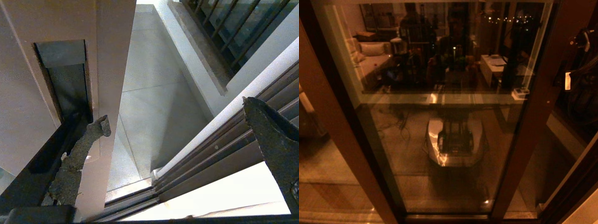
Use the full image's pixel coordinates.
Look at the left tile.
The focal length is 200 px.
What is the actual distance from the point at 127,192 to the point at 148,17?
4.405 ft

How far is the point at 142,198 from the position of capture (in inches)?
41.88

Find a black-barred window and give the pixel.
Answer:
(228, 28)

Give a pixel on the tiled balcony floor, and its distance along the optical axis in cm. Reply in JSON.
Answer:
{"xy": [153, 103], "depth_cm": 133.7}

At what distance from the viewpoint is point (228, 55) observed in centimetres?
123.7

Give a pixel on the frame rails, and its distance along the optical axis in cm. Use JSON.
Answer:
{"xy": [280, 77], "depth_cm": 35.8}

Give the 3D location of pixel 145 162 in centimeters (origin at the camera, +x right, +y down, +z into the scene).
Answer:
(-2.5, 29.2, 116.3)

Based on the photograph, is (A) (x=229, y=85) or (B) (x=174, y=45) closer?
(A) (x=229, y=85)

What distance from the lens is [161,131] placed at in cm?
126.5

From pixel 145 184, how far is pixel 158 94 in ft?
1.925

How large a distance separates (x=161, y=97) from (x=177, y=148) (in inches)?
14.29

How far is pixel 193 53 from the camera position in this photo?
1359 mm

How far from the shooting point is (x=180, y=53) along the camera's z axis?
1500 mm

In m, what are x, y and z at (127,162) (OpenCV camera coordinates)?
(-0.122, 0.286, 1.146)

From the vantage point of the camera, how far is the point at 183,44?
56.59 inches

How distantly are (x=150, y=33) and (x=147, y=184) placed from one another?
1120 mm

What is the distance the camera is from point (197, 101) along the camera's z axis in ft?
4.629

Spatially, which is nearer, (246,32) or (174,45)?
(246,32)

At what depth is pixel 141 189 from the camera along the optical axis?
1.101 m
